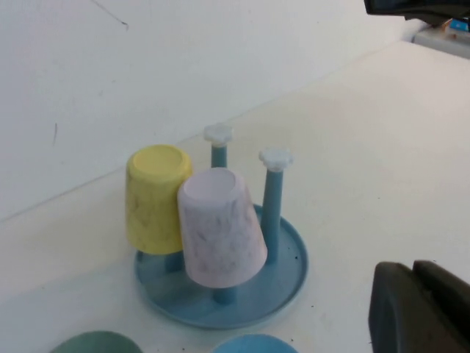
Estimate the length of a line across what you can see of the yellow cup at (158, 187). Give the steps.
Physical span ≈ 10.4 cm
Opposite edges: (156, 254), (160, 145)
Apparent span = sqrt((160 - 156)^2 + (254 - 145)^2) = 109 px
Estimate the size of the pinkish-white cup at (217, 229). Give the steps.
Physical span ≈ 10.3 cm
Opposite edges: (200, 172), (234, 286)
Apparent span = sqrt((234 - 200)^2 + (286 - 172)^2) = 119 px
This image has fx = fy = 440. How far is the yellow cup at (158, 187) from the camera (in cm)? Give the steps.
Depth = focal length * physical span / apparent span = 440 * 10.4 / 109 = 42.0 cm
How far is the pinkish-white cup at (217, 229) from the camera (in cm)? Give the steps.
Depth = focal length * physical span / apparent span = 440 * 10.3 / 119 = 38.1 cm
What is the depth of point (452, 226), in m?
0.522
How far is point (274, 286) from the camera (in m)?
0.456
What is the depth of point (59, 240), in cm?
53.0
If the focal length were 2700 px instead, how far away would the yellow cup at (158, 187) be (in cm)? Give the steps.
Depth = focal length * physical span / apparent span = 2700 * 10.4 / 109 = 257.6 cm
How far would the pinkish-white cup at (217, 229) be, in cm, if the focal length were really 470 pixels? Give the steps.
Depth = focal length * physical span / apparent span = 470 * 10.3 / 119 = 40.7 cm
